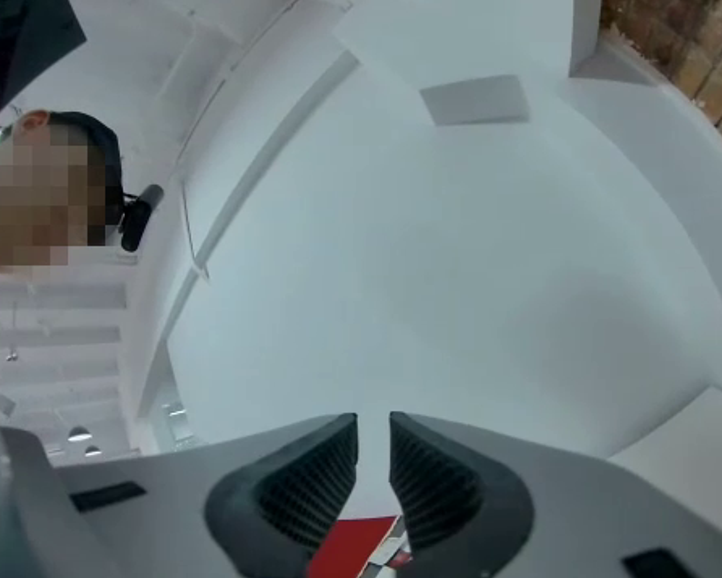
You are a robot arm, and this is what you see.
Which is nearest the camera out of the point at (381, 488) and the point at (261, 271)?
Options: the point at (381, 488) | the point at (261, 271)
the point at (381, 488)
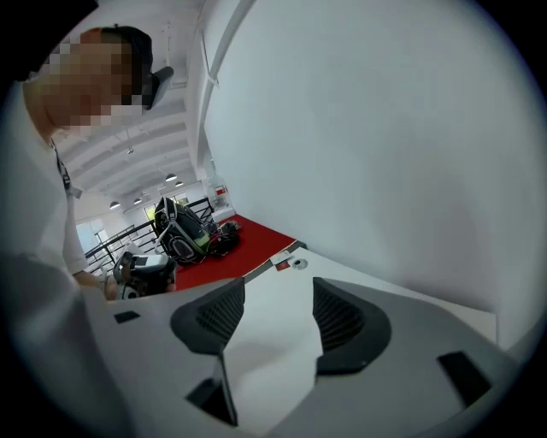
Which is nearest the camera out of the point at (359, 221) and the point at (322, 179)?
Options: the point at (359, 221) | the point at (322, 179)
the point at (359, 221)
